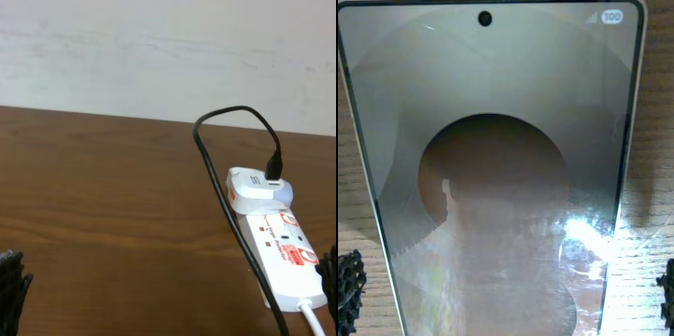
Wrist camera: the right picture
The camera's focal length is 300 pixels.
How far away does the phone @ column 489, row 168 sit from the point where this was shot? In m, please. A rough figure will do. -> roughly 0.09m
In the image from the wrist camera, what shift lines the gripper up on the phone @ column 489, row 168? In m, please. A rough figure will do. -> left: 0.01m; up: 0.03m
